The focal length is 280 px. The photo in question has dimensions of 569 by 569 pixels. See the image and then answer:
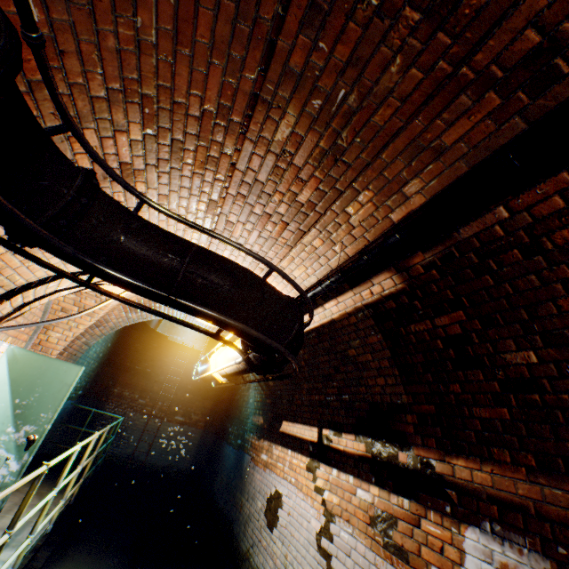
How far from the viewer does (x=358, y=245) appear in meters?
2.64

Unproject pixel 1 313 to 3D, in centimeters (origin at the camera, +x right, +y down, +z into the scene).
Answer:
(-296, 30, 297)

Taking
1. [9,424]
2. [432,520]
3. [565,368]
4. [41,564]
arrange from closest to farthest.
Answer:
[565,368] < [432,520] < [9,424] < [41,564]

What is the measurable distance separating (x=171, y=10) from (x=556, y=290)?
8.52ft

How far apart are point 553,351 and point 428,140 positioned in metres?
1.52

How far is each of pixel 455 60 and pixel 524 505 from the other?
8.77 feet

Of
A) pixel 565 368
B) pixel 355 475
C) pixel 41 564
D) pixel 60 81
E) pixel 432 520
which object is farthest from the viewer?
pixel 41 564

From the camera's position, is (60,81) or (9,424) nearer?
(60,81)

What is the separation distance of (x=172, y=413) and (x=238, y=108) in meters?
11.1

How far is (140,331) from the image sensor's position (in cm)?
1092

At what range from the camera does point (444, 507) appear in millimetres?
2334

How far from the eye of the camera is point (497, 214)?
5.76 ft

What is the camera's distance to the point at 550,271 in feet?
5.51

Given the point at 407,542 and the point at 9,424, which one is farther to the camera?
the point at 9,424

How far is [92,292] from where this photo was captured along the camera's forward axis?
4.55 meters

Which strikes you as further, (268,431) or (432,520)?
(268,431)

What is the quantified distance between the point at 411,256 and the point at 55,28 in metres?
2.56

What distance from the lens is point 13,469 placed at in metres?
3.63

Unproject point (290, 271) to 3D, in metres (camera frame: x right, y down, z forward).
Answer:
(0.07, -0.16, 3.57)

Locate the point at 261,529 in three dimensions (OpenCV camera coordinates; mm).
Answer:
(-395, 4271, 4961)

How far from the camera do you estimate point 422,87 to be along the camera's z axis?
1444 mm

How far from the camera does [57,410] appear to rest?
13.0 ft

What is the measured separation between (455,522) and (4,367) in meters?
5.66
